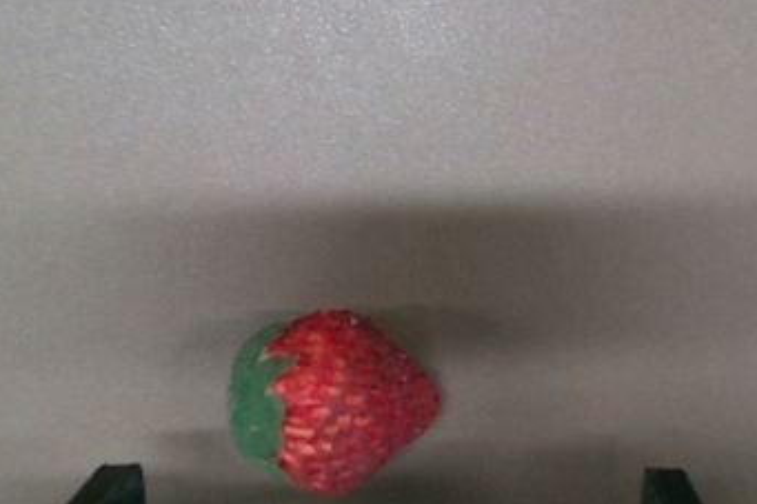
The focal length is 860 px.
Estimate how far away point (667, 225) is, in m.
0.172
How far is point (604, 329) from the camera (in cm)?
17.2
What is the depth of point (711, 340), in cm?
17.3
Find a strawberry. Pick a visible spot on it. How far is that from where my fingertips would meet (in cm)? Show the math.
Where the fingertips would meet: at (394, 488), depth ≈ 16.4 cm
Strawberry: at (331, 396), depth ≈ 14.6 cm
Forward = object depth - fingertip depth = 14.6 - 16.4 = -1.8 cm
Right of the fingertips ≈ -0.9 cm
Down from the fingertips ≈ -2.3 cm
Total distance = sqrt(forward^2 + right^2 + down^2) = sqrt((-1.8)^2 + (-0.9)^2 + (-2.3)^2) = 3.1 cm
